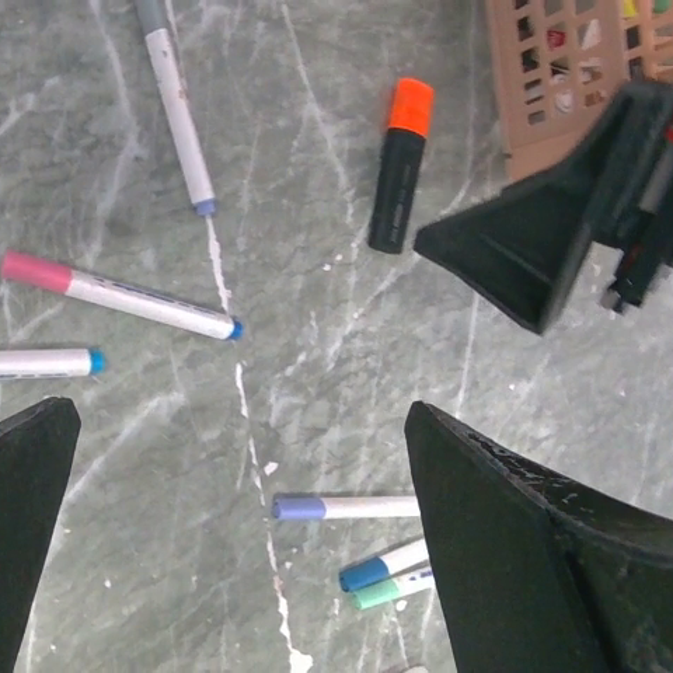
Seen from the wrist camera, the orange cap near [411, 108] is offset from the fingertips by 0.094 metres right.
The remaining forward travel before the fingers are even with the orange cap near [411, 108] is 0.261 metres.
